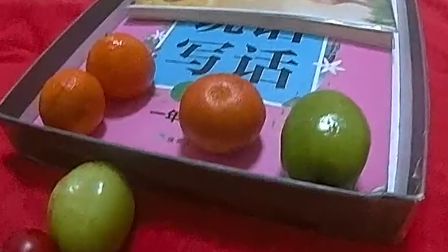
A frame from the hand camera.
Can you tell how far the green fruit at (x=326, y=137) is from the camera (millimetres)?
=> 156
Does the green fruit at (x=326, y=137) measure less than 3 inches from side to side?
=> Yep
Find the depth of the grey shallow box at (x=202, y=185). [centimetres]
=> 17.5
